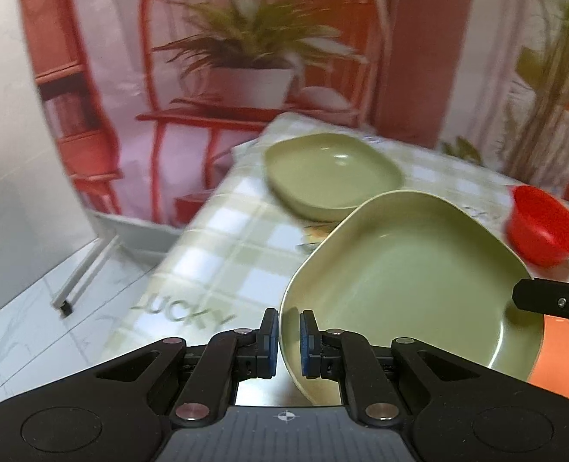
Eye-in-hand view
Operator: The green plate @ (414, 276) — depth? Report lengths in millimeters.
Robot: 177
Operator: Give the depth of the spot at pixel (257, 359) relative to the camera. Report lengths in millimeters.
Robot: 95
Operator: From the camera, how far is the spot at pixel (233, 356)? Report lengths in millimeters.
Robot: 86
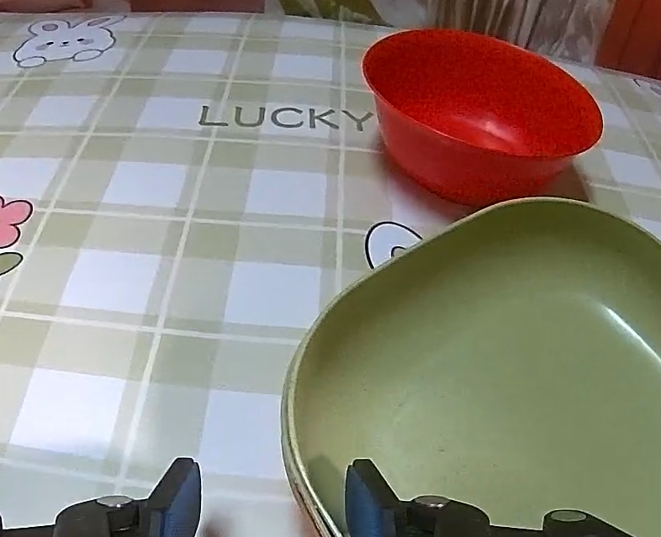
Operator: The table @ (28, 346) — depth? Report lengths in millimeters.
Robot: 210
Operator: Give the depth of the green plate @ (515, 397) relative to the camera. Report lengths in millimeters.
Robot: 183
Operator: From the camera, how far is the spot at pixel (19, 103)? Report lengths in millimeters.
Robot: 324
